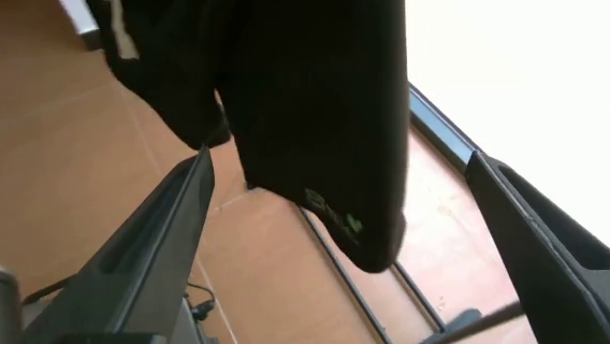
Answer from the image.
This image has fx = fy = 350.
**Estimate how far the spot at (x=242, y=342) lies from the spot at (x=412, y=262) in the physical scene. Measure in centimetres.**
58.4

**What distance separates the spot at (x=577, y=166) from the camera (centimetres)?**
113.6

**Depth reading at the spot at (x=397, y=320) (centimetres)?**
102.6

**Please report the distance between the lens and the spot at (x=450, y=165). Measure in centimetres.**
131.2

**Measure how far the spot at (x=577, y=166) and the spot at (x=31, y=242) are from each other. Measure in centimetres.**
183.2

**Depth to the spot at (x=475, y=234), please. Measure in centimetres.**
115.7

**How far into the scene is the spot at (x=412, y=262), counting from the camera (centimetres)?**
111.5

